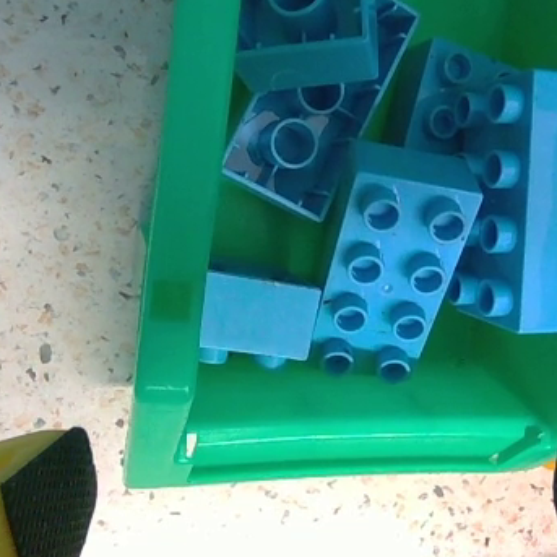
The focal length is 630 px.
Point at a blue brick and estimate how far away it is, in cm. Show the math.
Location: (254, 315)
Endpoints: (252, 355), (264, 280)
Apparent size = √((264 - 252)² + (355 - 280)²) = 76 px
Real size ≈ 1.9 cm
Distance from the camera = focal length · real size / apparent size = 630 · 1.9 / 76 = 15.8 cm
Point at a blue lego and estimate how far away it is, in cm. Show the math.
Location: (405, 216)
Endpoints: (378, 373), (418, 152)
Apparent size = √((418 - 378)² + (373 - 152)²) = 225 px
Real size ≈ 6.0 cm
Distance from the camera = focal length · real size / apparent size = 630 · 6.0 / 225 = 16.8 cm
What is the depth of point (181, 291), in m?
0.11
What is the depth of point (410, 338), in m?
0.17
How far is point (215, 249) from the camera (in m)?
0.18
